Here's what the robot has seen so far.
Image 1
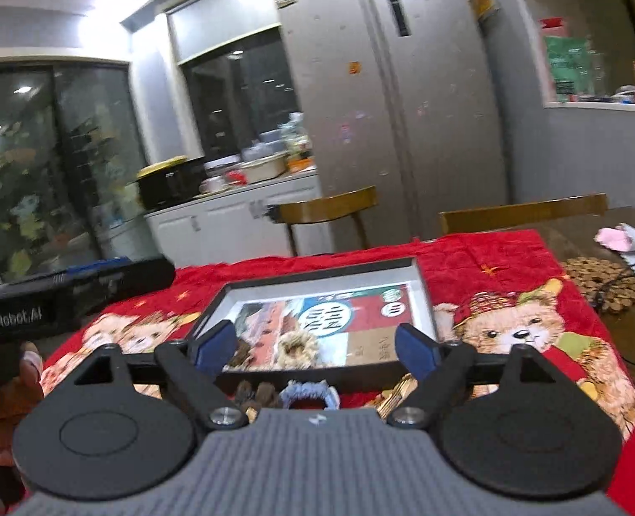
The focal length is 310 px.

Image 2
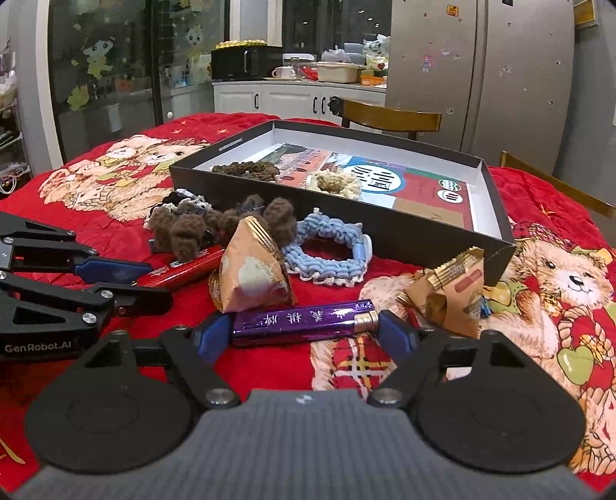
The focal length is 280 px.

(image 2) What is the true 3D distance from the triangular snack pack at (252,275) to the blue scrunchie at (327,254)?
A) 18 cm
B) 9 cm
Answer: B)
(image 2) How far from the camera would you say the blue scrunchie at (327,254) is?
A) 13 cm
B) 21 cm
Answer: B)
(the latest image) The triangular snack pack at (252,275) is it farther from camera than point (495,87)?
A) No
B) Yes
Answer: A)
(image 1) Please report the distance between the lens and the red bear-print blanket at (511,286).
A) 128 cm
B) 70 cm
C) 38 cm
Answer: C)
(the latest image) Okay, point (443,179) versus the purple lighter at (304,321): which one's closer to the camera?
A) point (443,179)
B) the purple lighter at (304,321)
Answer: B)
